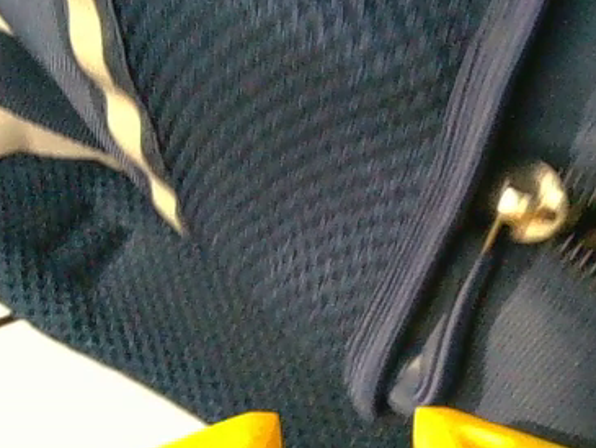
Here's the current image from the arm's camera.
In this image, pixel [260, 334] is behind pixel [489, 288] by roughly 0.087 metres.
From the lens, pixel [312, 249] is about 0.116 metres away.
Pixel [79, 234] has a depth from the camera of 0.200 metres.
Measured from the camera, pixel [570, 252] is 0.092 metres away.
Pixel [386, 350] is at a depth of 0.109 metres.
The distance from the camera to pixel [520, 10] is 0.079 metres.
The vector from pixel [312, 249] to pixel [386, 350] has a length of 0.022 metres.
